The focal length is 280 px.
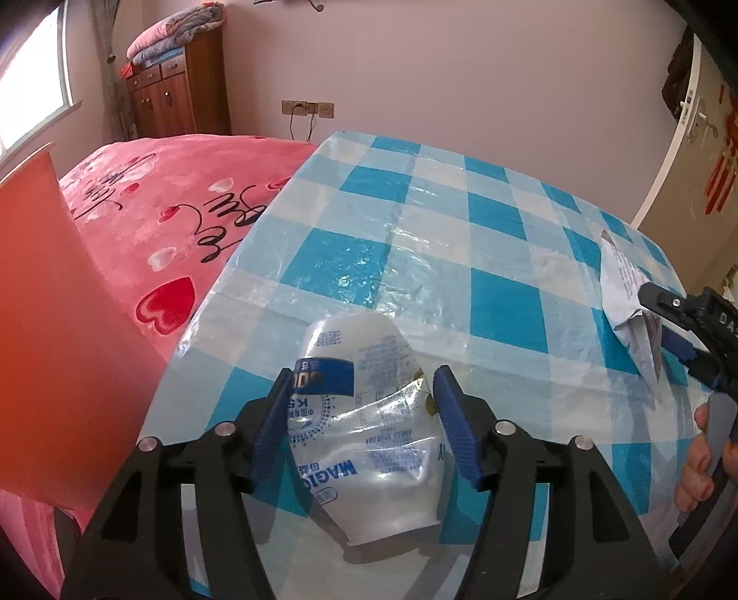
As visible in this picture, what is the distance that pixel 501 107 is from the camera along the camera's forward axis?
909 mm

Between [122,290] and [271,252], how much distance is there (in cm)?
30.2

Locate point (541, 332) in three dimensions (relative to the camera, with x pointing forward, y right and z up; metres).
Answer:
(0.154, 0.112, -0.019)

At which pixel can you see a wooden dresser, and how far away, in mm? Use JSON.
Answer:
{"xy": [180, 93], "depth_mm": 1058}

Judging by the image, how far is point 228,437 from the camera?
6.8 centimetres

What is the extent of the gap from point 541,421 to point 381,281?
0.400ft

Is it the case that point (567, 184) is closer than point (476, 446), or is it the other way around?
point (476, 446)

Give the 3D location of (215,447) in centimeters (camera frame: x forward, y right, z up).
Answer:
(6.4, -4.2, -4.1)

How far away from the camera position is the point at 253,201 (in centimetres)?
39.9

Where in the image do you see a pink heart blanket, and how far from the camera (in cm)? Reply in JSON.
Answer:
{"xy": [175, 213], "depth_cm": 38.4}

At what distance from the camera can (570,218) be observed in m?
0.256

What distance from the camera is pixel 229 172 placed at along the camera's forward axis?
45.1cm

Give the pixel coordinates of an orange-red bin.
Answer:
[60, 323]

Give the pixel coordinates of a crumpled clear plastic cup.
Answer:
[364,420]

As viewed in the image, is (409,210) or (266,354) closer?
(266,354)

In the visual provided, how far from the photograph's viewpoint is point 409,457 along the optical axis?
0.290 feet

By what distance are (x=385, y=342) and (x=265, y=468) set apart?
6.5cm

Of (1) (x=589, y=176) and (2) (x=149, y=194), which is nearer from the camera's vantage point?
(2) (x=149, y=194)

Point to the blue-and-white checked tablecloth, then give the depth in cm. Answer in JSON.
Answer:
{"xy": [461, 258], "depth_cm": 18.7}

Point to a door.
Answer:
(682, 138)

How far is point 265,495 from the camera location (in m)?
0.092

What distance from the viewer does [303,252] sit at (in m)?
0.175

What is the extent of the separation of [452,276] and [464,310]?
2.7cm
